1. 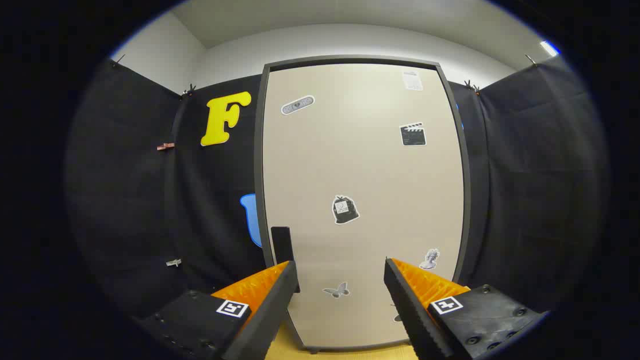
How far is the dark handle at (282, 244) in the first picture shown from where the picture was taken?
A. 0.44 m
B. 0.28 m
B
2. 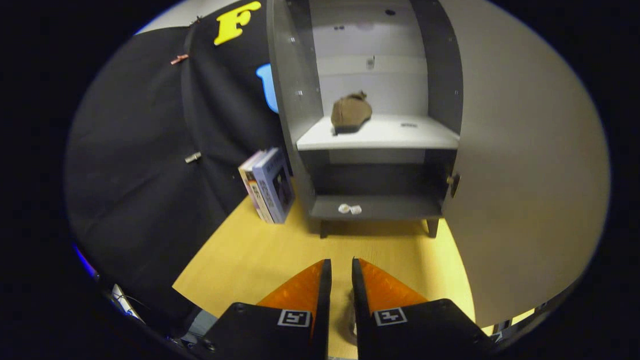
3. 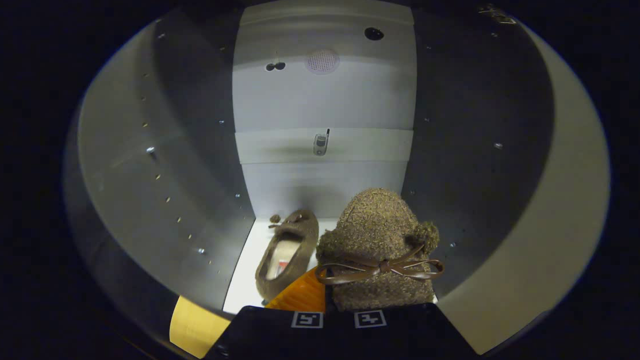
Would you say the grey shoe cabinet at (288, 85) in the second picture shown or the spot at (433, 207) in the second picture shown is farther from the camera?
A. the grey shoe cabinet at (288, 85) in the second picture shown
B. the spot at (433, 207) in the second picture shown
B
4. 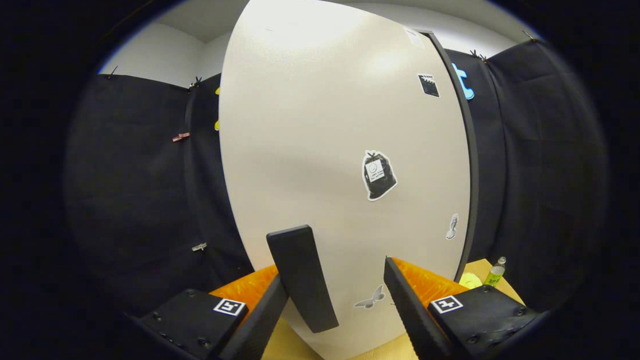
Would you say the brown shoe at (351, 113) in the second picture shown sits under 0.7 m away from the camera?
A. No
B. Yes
B
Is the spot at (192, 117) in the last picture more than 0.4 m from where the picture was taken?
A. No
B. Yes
B
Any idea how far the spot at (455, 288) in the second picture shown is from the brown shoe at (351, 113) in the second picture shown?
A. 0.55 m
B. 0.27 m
A
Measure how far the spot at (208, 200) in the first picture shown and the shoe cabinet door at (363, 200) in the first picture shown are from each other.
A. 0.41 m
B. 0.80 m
B
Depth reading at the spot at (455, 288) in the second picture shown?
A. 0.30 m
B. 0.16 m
A
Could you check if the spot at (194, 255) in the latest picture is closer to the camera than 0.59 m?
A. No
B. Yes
A
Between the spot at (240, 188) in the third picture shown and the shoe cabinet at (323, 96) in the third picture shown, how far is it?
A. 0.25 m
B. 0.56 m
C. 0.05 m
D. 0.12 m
A
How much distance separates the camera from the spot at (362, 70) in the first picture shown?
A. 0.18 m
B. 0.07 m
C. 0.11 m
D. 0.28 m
D
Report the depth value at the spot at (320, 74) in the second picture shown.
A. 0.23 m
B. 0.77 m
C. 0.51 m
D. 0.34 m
C
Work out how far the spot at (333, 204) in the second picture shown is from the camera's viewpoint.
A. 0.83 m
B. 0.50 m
B
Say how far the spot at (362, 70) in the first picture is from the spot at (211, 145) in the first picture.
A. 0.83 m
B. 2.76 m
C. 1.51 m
A
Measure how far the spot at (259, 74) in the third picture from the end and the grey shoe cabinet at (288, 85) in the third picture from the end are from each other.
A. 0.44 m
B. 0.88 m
A
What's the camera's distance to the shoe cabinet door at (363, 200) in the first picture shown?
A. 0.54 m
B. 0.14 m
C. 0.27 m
C
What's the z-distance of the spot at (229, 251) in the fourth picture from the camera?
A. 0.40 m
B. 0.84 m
B
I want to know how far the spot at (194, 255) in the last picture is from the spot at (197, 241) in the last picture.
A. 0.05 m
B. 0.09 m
B
